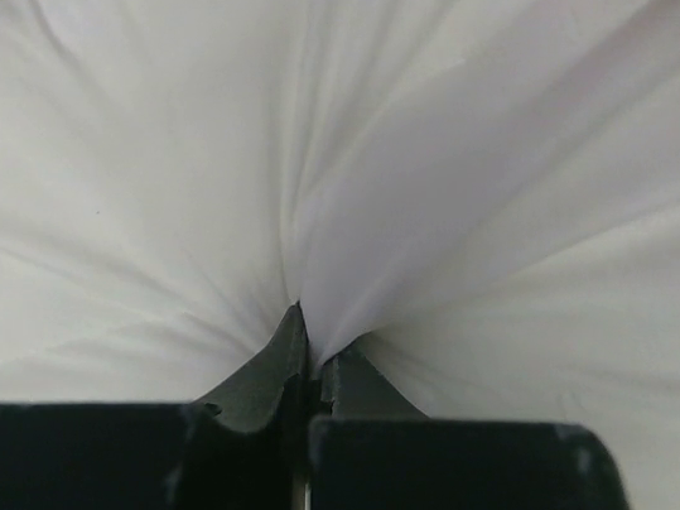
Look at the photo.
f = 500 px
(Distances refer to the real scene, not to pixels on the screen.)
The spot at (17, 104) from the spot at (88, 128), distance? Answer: About 28 millimeters.
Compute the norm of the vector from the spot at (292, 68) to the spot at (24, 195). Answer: About 108 millimeters.
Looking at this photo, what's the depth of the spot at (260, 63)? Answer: About 177 millimeters.
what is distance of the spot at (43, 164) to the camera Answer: About 181 millimeters.
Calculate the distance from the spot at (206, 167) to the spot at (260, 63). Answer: About 42 millimeters.
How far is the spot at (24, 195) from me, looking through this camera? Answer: About 180 millimeters.
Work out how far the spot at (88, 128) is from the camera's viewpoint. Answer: About 182 millimeters.
